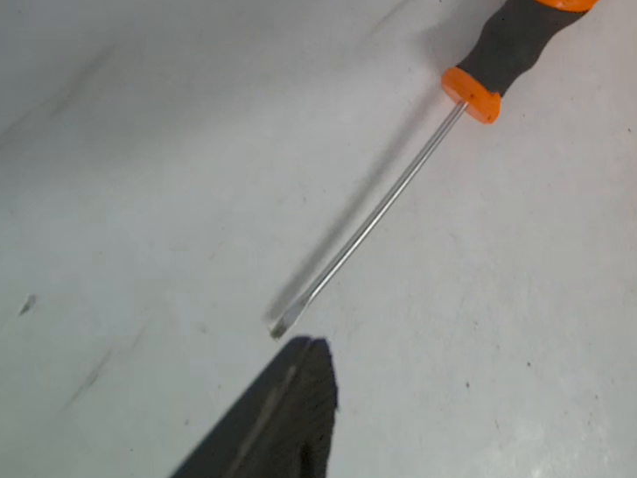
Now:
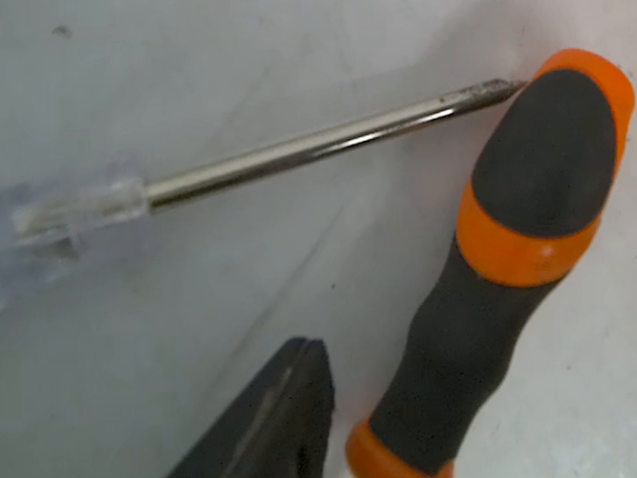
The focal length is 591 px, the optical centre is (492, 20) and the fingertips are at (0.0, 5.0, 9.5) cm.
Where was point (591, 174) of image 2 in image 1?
out of view
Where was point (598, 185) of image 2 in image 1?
out of view
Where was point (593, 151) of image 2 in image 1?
out of view
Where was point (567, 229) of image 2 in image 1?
out of view
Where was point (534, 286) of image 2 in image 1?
[561, 10]
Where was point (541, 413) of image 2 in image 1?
[551, 118]
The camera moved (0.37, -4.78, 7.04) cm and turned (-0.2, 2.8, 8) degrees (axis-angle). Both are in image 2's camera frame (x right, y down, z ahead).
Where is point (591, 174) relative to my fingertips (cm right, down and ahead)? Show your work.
Match in image 1: out of view, so can't triangulate
Depth by eye ≈ 10.4 cm
Right of the camera ≈ 1.7 cm
Down from the camera ≈ 2.5 cm
From the fingertips = (right, down, depth) - fingertips = (1.7, 2.5, 10.4) - (0.0, 5.0, 9.5) = (1.7, -2.5, 0.9) cm
Would closing now pinch that exact spot? no
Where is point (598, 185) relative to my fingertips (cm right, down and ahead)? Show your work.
Match in image 1: out of view, so can't triangulate
Depth by eye ≈ 10.5 cm
Right of the camera ≈ 1.9 cm
Down from the camera ≈ 2.7 cm
From the fingertips = (right, down, depth) - fingertips = (1.9, 2.7, 10.5) - (0.0, 5.0, 9.5) = (1.9, -2.3, 1.0) cm
Would closing now pinch that exact spot? no
